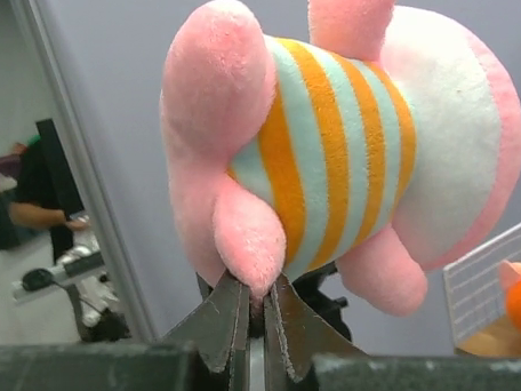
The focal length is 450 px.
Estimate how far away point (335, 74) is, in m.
0.13
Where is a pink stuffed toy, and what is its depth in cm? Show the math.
Pixel: (362, 148)
Edges: (171, 198), (517, 96)
Apparent span = √((517 - 171)² + (198 - 96)²) = 361 px
Real span ≈ 11.8 cm
Distance = focal length · real span / apparent span = 450 · 11.8 / 361 = 14.7 cm
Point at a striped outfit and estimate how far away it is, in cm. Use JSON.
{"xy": [329, 159], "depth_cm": 13.1}
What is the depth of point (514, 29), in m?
0.56
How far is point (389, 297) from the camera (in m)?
0.17
